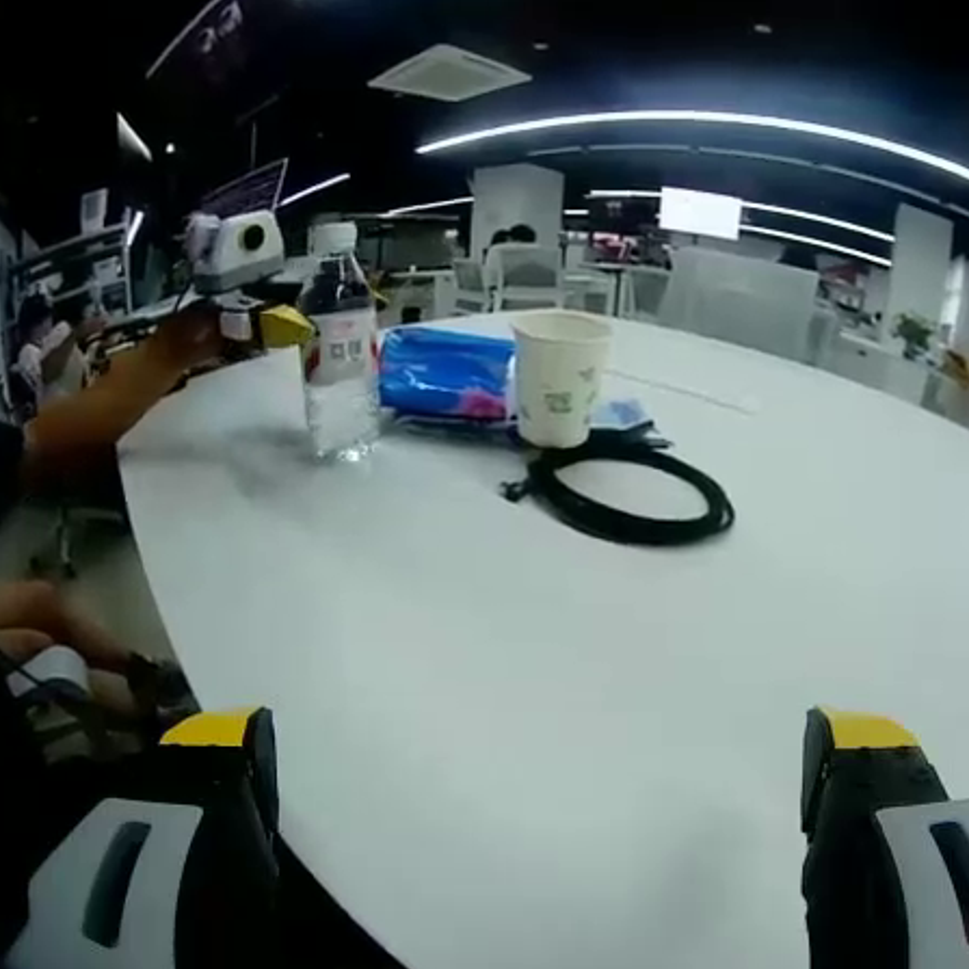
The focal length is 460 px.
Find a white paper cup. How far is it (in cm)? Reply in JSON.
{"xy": [563, 347], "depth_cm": 27.6}
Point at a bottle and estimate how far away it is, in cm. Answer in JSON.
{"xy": [338, 299], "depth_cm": 27.7}
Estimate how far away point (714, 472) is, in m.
0.36
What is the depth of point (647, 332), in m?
0.97
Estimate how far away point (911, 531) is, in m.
0.30
